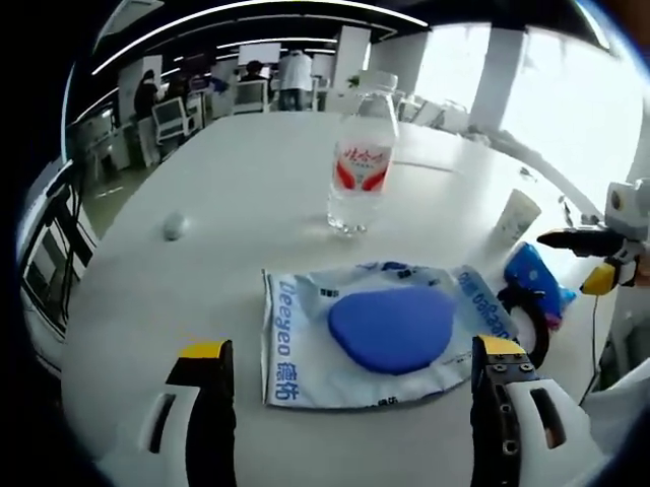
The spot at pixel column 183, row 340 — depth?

5.1 inches.

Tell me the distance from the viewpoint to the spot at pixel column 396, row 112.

105.4 inches.

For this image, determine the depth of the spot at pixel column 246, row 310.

6.4 inches.

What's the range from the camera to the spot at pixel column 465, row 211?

13.3 inches.

